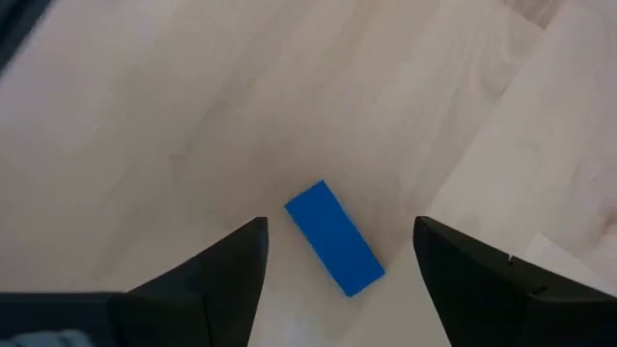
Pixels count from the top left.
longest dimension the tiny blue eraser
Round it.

5 cm

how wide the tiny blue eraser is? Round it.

2 cm

